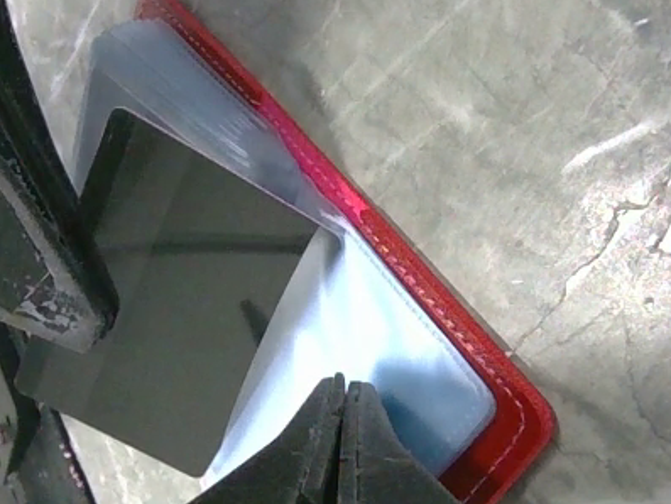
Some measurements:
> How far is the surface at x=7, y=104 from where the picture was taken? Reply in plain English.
The depth of the surface at x=7, y=104 is 15.6 cm.
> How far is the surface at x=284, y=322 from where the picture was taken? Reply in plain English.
The depth of the surface at x=284, y=322 is 16.7 cm.
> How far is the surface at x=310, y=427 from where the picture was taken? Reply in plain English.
The depth of the surface at x=310, y=427 is 11.2 cm.
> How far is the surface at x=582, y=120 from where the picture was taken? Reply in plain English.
The depth of the surface at x=582, y=120 is 11.2 cm.
